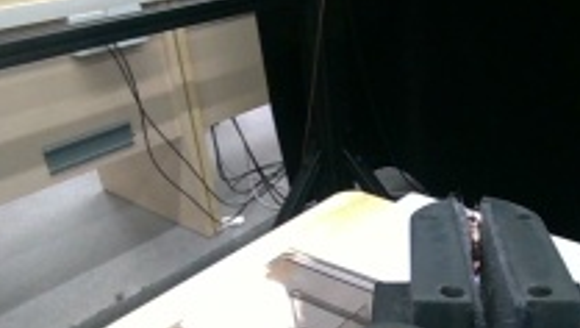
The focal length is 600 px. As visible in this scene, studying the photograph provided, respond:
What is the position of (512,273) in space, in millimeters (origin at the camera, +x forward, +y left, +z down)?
(80, -31, 15)

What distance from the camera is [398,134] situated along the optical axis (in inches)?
59.56

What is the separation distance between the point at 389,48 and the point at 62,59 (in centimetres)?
71.3

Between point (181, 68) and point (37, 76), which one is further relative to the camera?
point (181, 68)

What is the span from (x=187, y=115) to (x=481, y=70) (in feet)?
2.569

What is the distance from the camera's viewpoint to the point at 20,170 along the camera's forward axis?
141.0 cm

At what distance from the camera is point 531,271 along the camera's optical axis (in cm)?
7.9

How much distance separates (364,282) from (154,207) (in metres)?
1.697

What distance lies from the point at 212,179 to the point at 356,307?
1.474m

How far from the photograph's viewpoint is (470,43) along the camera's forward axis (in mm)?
1247

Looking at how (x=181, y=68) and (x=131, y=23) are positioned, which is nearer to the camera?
(x=131, y=23)

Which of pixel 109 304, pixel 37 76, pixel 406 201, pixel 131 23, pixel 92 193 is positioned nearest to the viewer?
pixel 406 201

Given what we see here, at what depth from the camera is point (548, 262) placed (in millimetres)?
80

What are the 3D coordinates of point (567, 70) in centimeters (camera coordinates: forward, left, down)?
(107.2, -51.9, -17.8)

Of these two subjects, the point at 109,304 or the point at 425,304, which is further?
the point at 109,304

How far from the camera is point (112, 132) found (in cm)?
153.3

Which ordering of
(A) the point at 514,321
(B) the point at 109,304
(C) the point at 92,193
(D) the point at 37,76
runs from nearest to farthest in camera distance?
(A) the point at 514,321 → (D) the point at 37,76 → (B) the point at 109,304 → (C) the point at 92,193

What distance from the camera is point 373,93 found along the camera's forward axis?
1.477m

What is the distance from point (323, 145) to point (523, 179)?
19.64 inches

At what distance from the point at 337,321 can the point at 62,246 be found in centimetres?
165.3

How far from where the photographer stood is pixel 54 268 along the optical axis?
5.724 ft

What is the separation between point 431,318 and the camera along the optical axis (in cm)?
7.6

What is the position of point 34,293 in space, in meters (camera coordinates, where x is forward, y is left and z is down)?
(1.644, 0.630, 0.331)
